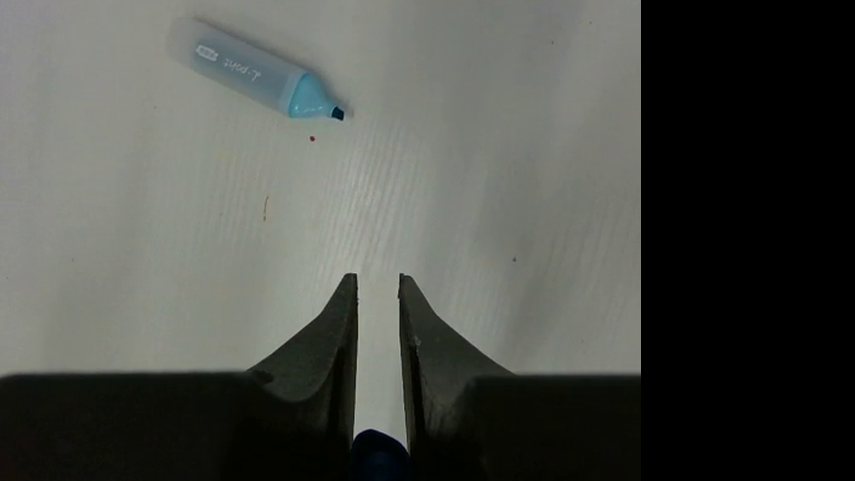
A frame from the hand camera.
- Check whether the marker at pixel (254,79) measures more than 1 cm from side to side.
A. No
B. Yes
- B
